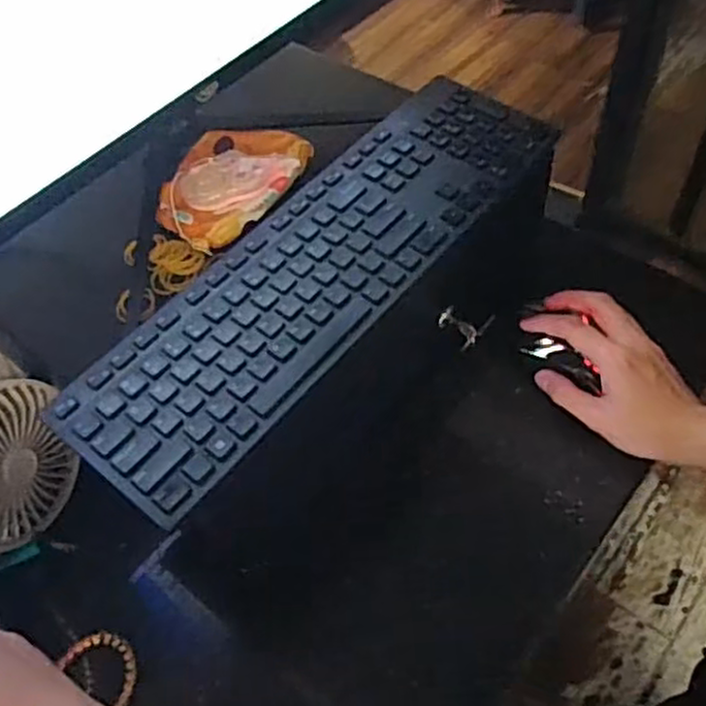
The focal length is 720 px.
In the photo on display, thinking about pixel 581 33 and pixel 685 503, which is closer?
pixel 685 503

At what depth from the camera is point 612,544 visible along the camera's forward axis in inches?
53.39

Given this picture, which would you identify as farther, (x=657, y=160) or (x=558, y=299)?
(x=657, y=160)

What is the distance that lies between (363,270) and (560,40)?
221.0 cm

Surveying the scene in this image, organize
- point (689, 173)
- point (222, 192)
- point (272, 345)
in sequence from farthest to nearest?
point (689, 173) → point (222, 192) → point (272, 345)

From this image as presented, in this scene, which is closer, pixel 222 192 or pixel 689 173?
pixel 222 192

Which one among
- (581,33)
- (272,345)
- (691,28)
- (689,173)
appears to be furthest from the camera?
(581,33)

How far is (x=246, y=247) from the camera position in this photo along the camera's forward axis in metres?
0.53

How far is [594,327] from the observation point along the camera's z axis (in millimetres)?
569

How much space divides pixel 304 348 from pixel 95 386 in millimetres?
138

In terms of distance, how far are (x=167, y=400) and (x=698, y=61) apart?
1.35 m

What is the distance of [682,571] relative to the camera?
4.418 ft

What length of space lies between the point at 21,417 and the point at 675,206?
4.794ft

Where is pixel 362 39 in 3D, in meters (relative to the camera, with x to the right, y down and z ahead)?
(0.034, -1.144, 2.619)

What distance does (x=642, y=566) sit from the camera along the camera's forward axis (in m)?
1.34

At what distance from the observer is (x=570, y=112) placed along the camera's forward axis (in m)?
2.36

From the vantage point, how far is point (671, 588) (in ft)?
4.36

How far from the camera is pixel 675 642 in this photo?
1.27m

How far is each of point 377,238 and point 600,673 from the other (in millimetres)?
1042

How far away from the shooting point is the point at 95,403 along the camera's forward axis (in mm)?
462

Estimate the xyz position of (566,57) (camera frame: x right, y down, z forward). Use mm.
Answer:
(701, -969, 2356)

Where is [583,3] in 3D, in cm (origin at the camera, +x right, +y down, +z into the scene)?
(75.7, -114.9, 236.0)

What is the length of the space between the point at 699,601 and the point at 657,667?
149mm
